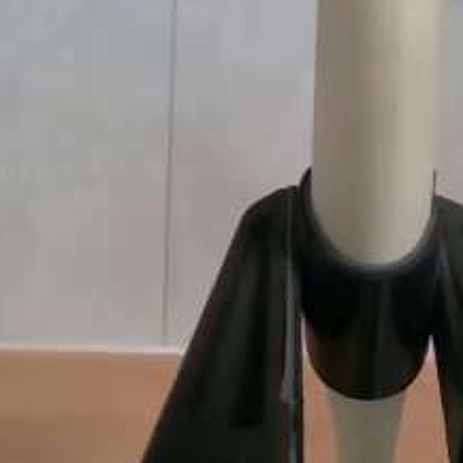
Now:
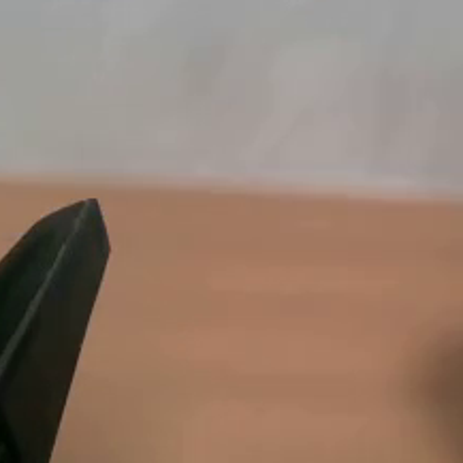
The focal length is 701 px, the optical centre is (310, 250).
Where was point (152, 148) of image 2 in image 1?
out of view
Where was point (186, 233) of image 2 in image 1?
out of view
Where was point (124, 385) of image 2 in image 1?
out of view
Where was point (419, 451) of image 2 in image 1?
out of view
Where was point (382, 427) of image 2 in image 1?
out of view
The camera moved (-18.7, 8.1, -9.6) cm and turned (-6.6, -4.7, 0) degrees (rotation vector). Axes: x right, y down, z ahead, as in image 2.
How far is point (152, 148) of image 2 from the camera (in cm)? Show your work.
Match in image 1: out of view, so can't triangulate
Depth by eye ≈ 83.1 cm
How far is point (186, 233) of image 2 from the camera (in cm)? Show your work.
Match in image 1: out of view, so can't triangulate
Depth by eye ≈ 74.6 cm
